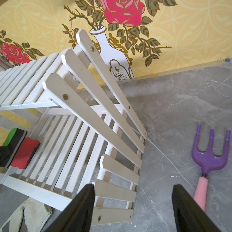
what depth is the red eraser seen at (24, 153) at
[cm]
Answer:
35.5
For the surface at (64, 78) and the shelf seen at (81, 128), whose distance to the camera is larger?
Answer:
shelf seen at (81, 128)
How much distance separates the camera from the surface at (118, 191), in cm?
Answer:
24.7
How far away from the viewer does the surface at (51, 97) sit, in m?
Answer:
0.151
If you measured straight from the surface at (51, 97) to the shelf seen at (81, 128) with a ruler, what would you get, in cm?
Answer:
19.1
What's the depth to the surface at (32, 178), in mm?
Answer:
323
